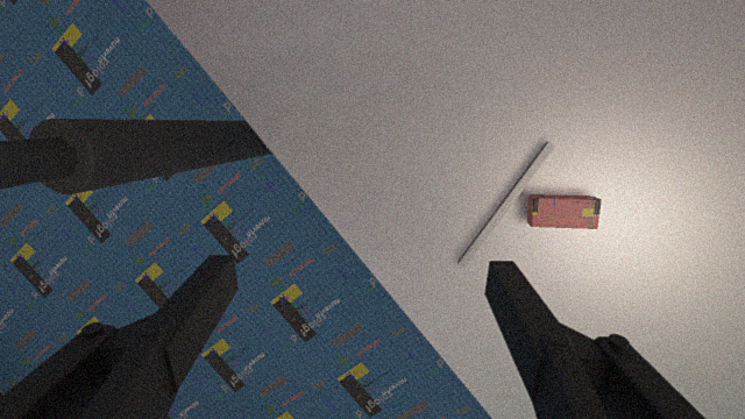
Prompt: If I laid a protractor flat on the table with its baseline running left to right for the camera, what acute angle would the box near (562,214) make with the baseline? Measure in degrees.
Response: Around 0°

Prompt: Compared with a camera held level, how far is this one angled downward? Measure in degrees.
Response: Around 75°

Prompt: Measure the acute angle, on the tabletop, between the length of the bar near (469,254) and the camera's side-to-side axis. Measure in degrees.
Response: Around 58°

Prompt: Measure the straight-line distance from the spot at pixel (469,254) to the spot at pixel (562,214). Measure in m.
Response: Around 0.102 metres

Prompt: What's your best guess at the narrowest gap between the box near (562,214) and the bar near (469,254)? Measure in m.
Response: Around 0.010 metres

